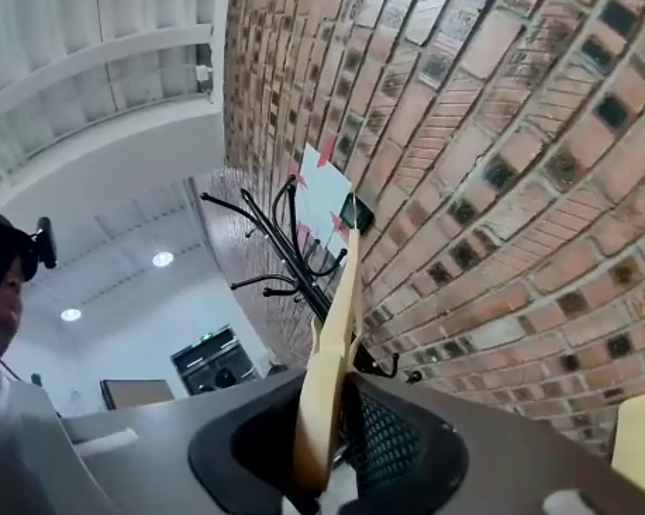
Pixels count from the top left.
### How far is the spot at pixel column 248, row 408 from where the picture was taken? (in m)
0.06 metres

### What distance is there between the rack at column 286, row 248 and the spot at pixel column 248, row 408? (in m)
0.53 metres

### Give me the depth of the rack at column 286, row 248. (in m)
0.59 metres

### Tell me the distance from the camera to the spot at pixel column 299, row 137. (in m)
0.62 metres

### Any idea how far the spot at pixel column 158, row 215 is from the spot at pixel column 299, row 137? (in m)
5.68 metres

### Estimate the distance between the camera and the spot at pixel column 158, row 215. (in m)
4.60 metres

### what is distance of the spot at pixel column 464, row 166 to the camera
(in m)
0.30 metres

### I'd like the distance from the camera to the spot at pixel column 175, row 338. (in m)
4.81 metres

